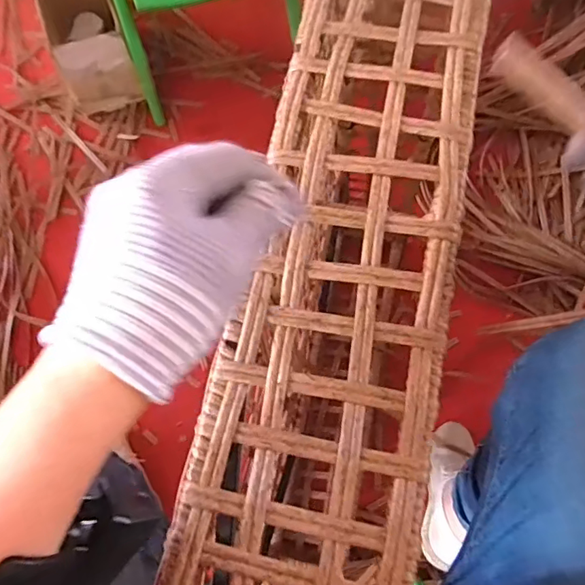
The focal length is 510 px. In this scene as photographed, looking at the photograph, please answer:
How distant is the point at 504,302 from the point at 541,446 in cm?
60.7

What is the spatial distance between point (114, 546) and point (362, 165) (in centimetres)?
26.2

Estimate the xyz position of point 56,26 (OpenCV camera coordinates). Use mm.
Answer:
(-505, -563, 1161)

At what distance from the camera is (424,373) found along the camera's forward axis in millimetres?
289

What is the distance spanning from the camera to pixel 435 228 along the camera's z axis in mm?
322

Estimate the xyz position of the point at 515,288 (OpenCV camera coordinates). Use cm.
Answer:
(44.0, -0.2, 100.0)

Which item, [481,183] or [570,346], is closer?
[570,346]

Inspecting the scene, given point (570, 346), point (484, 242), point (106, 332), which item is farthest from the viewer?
point (484, 242)

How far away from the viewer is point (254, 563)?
257 millimetres

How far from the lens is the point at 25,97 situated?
3.996 ft

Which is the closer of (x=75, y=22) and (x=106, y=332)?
(x=106, y=332)

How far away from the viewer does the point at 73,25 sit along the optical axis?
117.9 centimetres

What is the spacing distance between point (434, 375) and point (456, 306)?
2.509 feet

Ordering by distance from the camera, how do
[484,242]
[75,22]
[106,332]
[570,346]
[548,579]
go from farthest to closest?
[75,22], [484,242], [570,346], [548,579], [106,332]

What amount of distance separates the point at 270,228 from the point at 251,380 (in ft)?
0.331

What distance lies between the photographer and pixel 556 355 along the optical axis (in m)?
0.462

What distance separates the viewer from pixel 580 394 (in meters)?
0.424

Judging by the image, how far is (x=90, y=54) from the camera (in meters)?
1.053

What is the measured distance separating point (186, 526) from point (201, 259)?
15.6cm

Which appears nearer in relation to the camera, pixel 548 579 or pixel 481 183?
pixel 548 579

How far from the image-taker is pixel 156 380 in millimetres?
196

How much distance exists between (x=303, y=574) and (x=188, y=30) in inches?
51.41

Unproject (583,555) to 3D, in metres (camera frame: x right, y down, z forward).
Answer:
(0.236, 0.215, 0.394)
